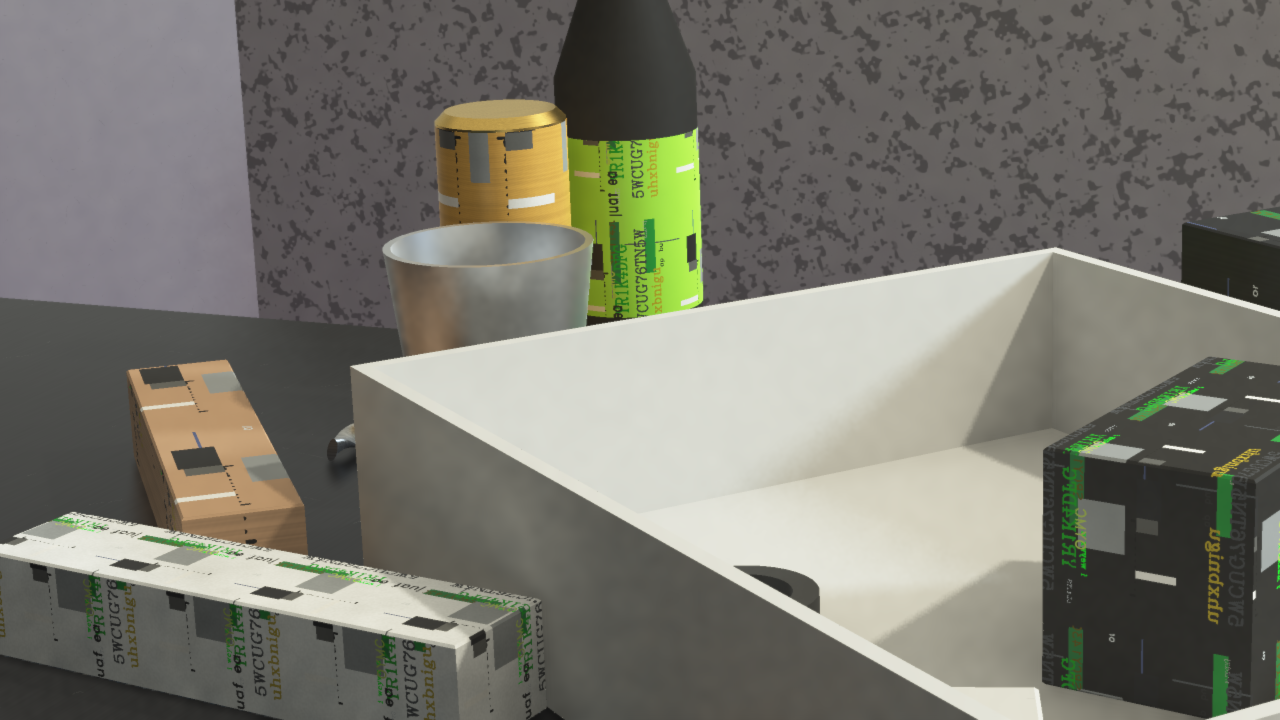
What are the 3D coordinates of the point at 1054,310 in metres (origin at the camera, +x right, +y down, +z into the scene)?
(0.163, -0.020, 1.019)

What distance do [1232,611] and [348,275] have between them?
1010 mm

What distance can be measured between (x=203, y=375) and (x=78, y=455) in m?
0.072

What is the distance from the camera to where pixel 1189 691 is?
74.8 centimetres

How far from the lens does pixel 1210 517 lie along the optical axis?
73.1cm

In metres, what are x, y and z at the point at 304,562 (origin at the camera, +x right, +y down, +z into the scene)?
(-0.105, 0.064, 0.812)

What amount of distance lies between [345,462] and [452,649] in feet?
1.010

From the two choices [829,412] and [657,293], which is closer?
[829,412]

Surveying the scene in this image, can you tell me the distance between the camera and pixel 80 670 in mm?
823

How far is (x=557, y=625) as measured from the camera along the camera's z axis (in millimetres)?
767

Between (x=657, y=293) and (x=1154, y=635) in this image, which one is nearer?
(x=1154, y=635)

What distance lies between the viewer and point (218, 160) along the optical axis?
153.34 inches

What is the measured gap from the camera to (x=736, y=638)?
66.8cm

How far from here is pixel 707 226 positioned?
155.6 cm

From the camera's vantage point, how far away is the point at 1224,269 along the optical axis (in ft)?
3.404

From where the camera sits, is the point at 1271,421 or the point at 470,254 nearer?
the point at 1271,421

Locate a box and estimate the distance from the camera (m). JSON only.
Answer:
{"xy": [211, 458], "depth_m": 0.919}

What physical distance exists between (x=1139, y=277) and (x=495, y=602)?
32.1cm
